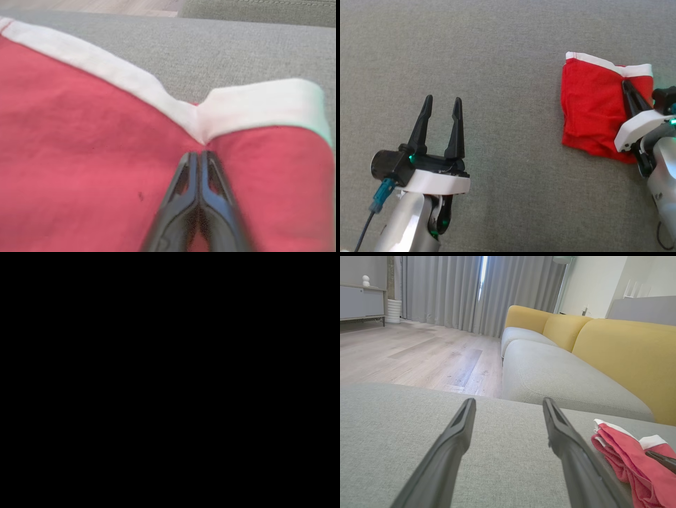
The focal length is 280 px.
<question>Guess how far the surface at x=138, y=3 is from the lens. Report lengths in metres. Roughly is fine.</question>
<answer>1.21</answer>
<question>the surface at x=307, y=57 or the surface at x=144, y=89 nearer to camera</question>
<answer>surface at x=144, y=89</answer>
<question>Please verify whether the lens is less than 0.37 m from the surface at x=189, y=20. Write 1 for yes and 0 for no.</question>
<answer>1</answer>
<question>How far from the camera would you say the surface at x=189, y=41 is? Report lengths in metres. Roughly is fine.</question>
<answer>0.20</answer>
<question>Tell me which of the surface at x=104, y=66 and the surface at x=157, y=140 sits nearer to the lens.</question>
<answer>surface at x=157, y=140</answer>
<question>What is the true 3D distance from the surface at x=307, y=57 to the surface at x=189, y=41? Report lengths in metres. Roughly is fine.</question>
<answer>0.08</answer>
